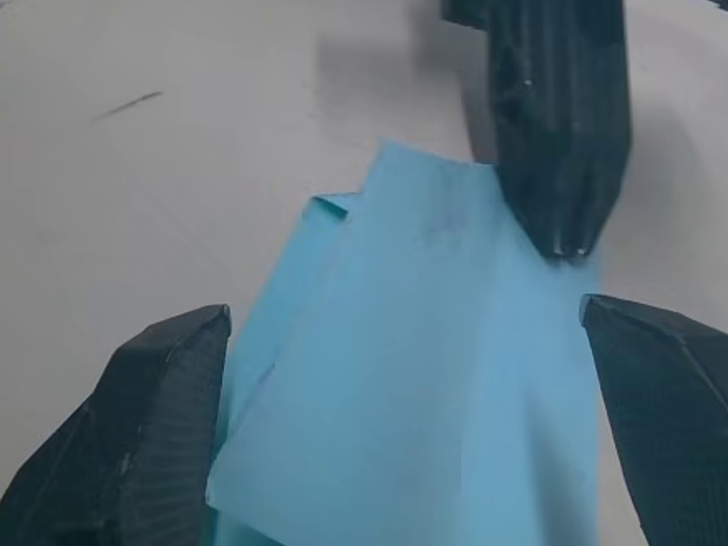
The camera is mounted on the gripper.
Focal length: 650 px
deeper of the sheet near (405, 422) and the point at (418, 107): the point at (418, 107)
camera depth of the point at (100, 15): 17.1 cm
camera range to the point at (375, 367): 12.5 cm
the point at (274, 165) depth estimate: 15.8 cm
